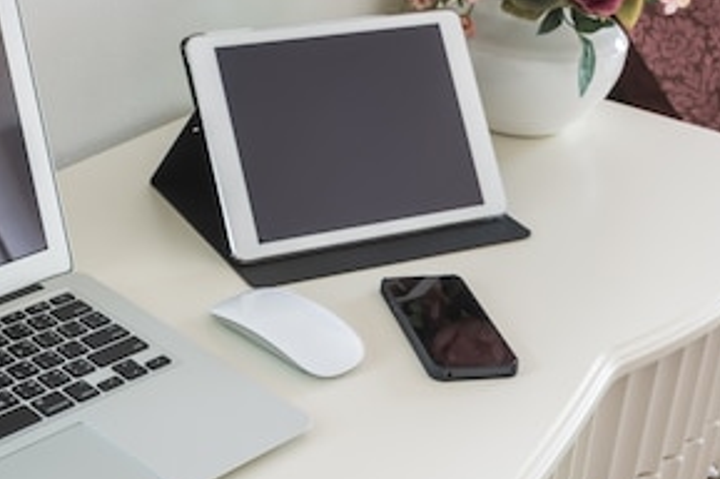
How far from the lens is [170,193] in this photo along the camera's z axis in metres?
1.15

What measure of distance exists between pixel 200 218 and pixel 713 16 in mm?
799

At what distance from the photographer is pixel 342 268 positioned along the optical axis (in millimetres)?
1082

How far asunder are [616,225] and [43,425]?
1.84 feet

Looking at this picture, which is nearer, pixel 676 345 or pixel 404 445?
pixel 404 445

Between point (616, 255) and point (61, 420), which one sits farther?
point (616, 255)

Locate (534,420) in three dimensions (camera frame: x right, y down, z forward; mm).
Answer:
(116, 121, 920)

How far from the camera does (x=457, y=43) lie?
121cm

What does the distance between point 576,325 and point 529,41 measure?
377mm

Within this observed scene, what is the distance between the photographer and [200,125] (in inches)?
42.9

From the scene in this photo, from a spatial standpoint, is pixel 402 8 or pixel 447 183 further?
pixel 402 8

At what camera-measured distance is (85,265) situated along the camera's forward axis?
1054 millimetres

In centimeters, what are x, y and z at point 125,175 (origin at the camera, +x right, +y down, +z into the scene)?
(-21, -6, 119)

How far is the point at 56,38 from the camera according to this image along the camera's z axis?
3.76 ft

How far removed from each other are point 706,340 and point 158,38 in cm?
56

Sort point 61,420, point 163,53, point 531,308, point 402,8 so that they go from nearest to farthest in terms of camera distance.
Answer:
1. point 61,420
2. point 531,308
3. point 163,53
4. point 402,8

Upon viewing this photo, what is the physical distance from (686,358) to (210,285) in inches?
15.8

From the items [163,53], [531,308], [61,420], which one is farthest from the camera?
[163,53]

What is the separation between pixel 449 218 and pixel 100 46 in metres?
0.35

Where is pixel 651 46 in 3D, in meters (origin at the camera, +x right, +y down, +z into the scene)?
(0.35, -0.23, 1.64)

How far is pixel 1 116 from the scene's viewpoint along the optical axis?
0.96 meters

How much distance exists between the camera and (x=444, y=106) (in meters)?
1.19

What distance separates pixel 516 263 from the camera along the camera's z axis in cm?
112
